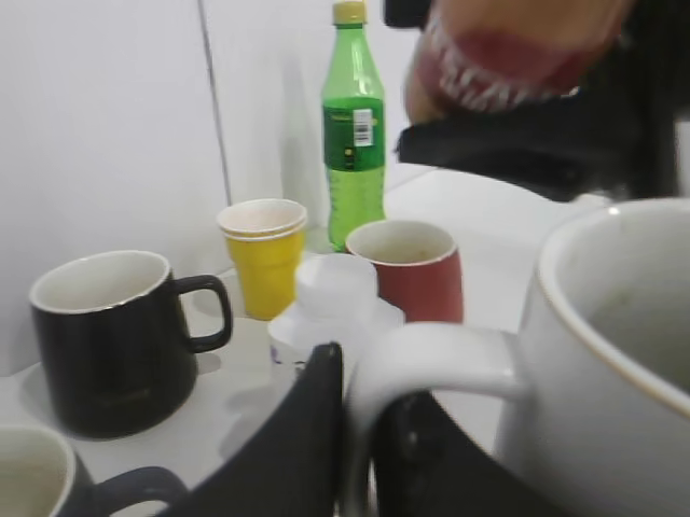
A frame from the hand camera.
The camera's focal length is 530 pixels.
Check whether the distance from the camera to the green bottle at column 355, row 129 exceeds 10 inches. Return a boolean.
True
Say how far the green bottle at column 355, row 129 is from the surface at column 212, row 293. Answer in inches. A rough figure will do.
8 inches
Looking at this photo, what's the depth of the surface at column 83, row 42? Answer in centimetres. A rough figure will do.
38 centimetres
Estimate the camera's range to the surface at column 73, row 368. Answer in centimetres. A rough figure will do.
31 centimetres
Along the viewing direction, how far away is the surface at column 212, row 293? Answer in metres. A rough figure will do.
0.47 metres
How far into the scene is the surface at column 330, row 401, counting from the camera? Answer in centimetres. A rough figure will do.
9 centimetres
